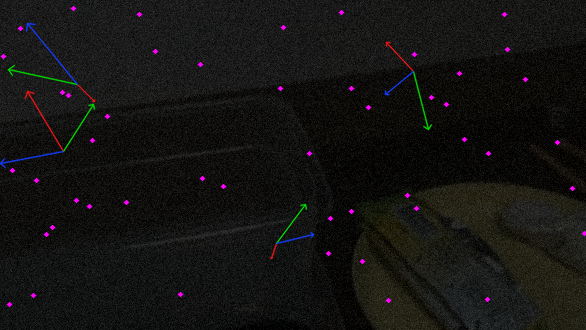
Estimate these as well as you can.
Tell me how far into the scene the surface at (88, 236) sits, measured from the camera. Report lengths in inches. Approximately 14.6in
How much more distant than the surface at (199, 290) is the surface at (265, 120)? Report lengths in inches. Approximately 3.2in
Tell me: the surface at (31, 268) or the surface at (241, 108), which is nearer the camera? The surface at (31, 268)
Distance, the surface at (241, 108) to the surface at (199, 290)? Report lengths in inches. Approximately 4.8in
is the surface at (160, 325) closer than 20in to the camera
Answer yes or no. Yes
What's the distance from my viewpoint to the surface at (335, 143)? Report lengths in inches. Approximately 18.6in
